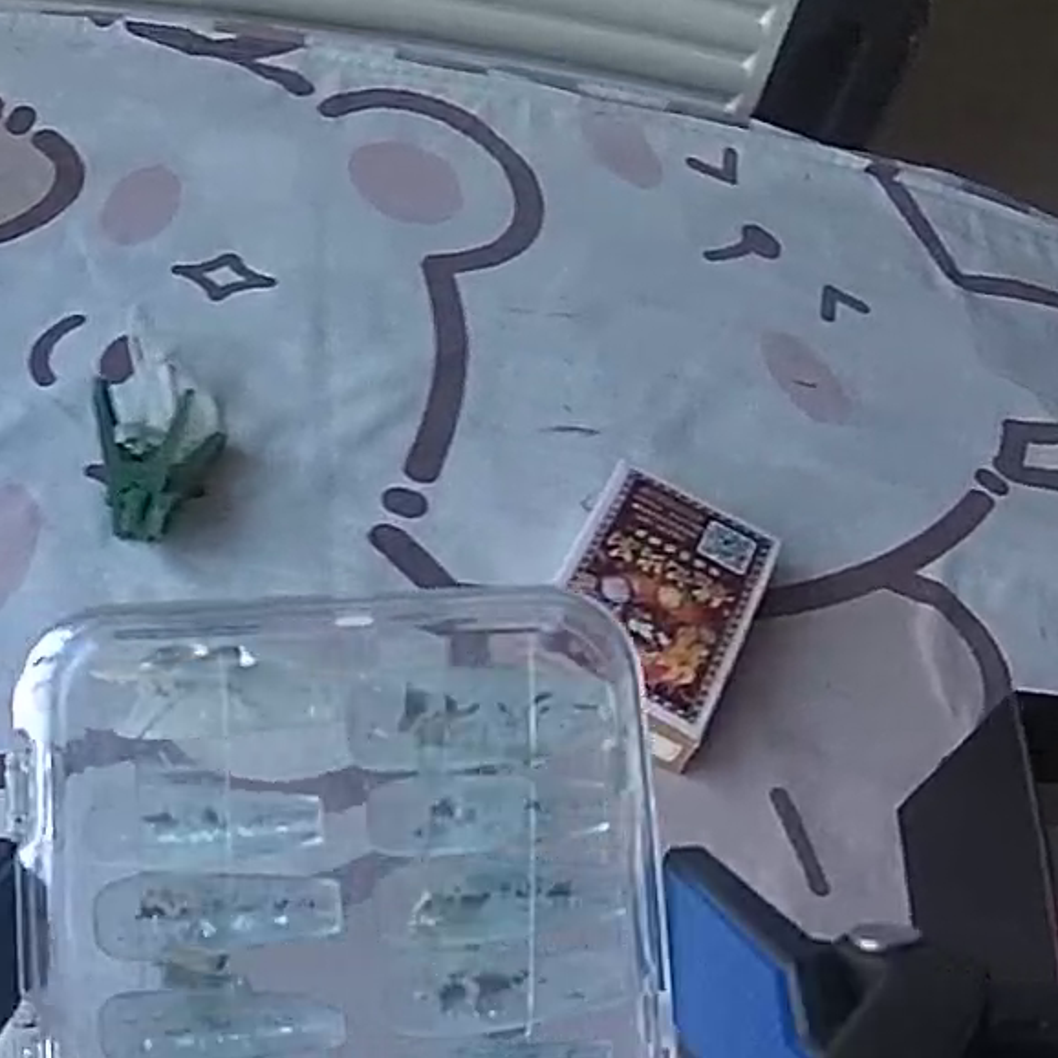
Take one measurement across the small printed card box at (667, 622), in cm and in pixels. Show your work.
Actual span ≈ 5.8 cm
Edges: (562, 570), (736, 657)
Span in the image = √((736 − 562)² + (657 − 570)²) = 195 px
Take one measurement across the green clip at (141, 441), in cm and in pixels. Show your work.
Actual span ≈ 4.1 cm
Edges: (94, 406), (201, 486)
Span in the image = √((201 − 94)² + (486 − 406)²) = 134 px
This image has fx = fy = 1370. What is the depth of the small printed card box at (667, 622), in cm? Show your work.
Depth = focal length × actual span / span in the image = 1370 × 5.8 / 195 = 40.7 cm
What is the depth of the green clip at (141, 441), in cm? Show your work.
Depth = focal length × actual span / span in the image = 1370 × 4.1 / 134 = 41.9 cm
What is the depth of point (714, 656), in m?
0.39
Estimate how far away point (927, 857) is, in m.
0.37
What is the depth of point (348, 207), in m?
0.52
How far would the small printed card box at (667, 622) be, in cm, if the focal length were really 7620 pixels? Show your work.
Depth = focal length × actual span / span in the image = 7620 × 5.8 / 195 = 226.6 cm
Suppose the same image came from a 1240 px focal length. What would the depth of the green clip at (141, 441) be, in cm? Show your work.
Depth = focal length × actual span / span in the image = 1240 × 4.1 / 134 = 37.9 cm
